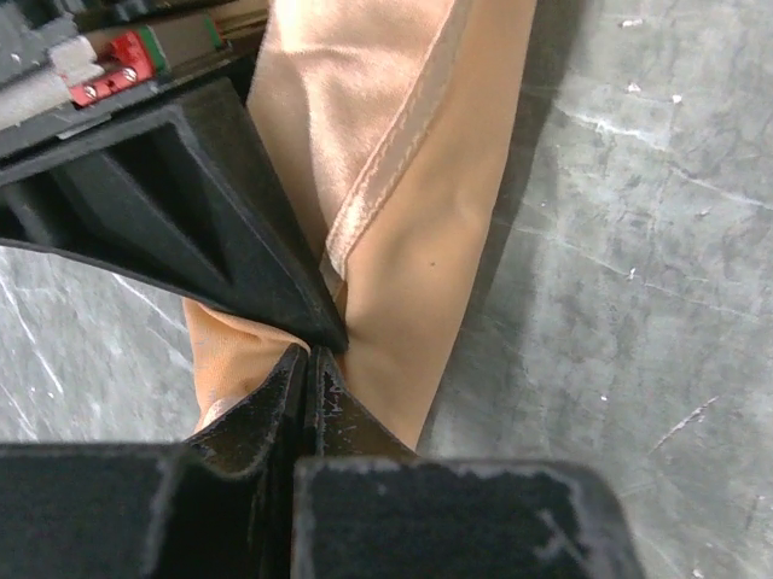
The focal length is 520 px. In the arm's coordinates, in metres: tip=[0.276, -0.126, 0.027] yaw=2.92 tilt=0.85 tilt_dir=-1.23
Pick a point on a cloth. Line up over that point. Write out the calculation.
Cloth: at (385, 93)
Where the gripper would land: (345, 338)
Offset right in the image ≈ 0.027 m
Offset up in the image ≈ 0.067 m
Image right, in the arm's axes = (cos(yaw), sin(yaw)) = (cos(2.92), sin(2.92)) = (-0.976, 0.220)
Image up, in the arm's axes = (-sin(yaw), cos(yaw)) = (-0.220, -0.976)
Move = offset right * image right + offset up * image up = 0.027 * (-0.976, 0.220) + 0.067 * (-0.220, -0.976) = (-0.041, -0.059) m
Target = tip + move = (0.276, -0.126) + (-0.041, -0.059) = (0.235, -0.185) m
Length of the move = sqrt((-0.041)^2 + (-0.059)^2) = 0.072 m
Lined up before moving (within 0.02 m)? 0.072 >= 0.02, so no
